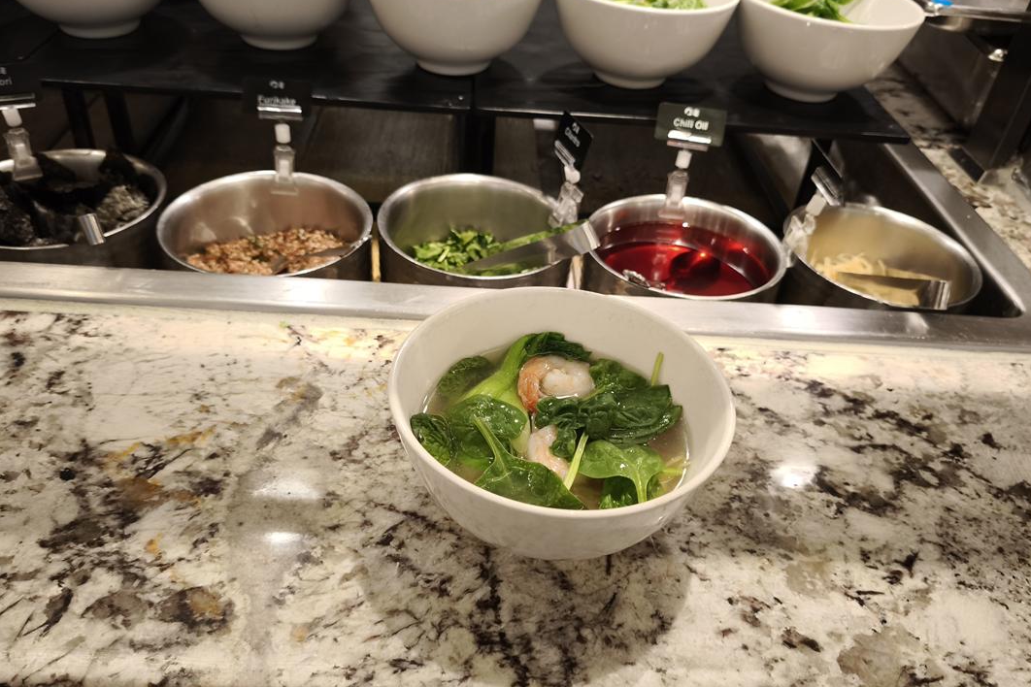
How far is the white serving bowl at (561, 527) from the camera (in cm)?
40.0
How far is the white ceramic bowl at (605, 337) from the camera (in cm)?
40.0
